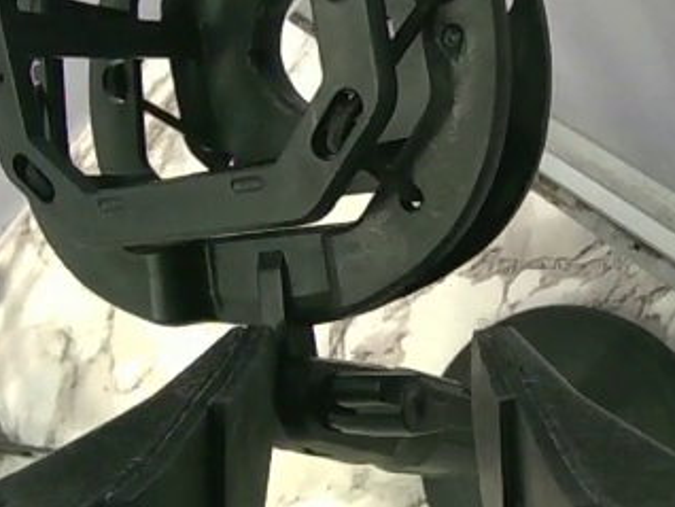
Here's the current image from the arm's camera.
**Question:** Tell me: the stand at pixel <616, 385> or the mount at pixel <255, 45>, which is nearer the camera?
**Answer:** The mount.

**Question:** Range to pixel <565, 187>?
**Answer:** 35.1 cm.

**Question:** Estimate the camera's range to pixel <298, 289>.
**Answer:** 14.8 cm.

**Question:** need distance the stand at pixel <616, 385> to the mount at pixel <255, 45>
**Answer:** 18.3 cm.

